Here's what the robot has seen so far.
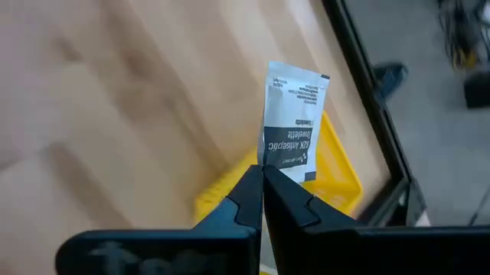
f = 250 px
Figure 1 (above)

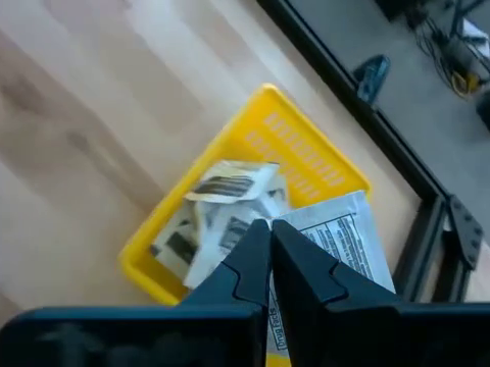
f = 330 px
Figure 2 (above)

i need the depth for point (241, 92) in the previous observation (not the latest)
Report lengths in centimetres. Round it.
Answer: 26
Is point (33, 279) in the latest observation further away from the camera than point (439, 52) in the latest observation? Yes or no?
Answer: no
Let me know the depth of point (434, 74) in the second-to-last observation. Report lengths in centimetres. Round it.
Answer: 208
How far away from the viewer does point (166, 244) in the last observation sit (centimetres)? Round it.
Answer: 20
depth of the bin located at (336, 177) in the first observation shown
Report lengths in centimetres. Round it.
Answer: 27
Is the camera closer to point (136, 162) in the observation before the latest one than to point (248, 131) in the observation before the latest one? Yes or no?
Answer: yes
